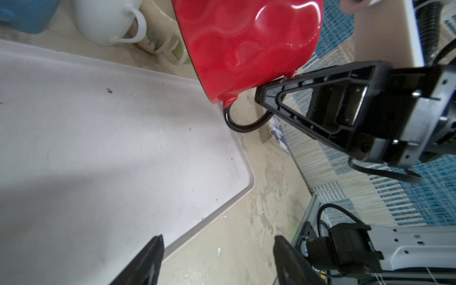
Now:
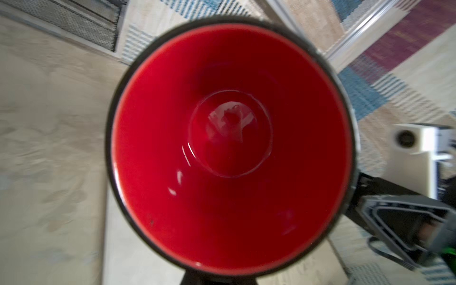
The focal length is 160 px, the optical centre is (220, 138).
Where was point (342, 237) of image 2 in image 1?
[310, 163]
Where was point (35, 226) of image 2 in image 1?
out of view
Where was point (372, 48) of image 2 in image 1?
out of view
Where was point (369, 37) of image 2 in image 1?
out of view
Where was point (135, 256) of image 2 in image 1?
[39, 241]
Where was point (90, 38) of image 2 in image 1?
out of view
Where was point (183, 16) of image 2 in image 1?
out of view
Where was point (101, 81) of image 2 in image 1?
out of view
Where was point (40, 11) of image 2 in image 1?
out of view
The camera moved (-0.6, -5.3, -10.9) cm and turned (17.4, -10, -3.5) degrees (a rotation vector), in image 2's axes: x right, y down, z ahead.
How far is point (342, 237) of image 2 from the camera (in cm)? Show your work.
In image 1: (310, 163)
Lens distortion: small, but non-square pixels can throw off triangulation
Depth ≈ 63.9 cm
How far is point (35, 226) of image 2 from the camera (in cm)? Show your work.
In image 1: out of view, so can't triangulate
Depth ≈ 19.7 cm
